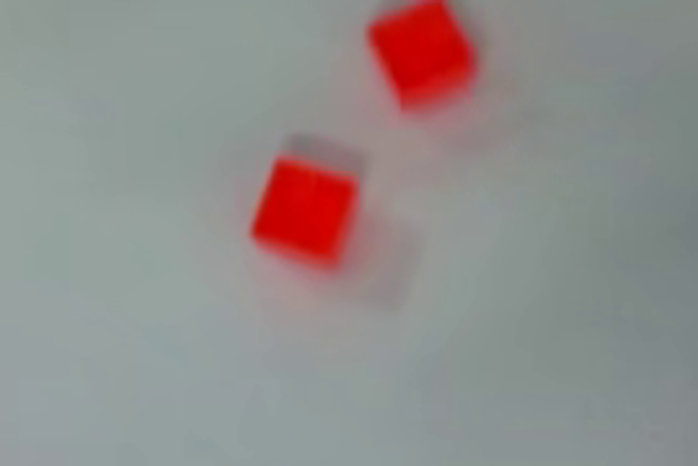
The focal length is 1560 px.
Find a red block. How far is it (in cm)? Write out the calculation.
Position in the image: (422, 42)
Edges: (404, 6), (446, 95)
Size in pixels = √((446 − 404)² + (95 − 6)²) = 98 px
Actual size ≈ 1.8 cm
Distance from the camera = focal length × actual size / size in pixels = 1560 × 1.8 / 98 = 28.7 cm
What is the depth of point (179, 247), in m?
0.297
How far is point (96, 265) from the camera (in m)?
0.298
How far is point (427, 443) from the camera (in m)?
0.281
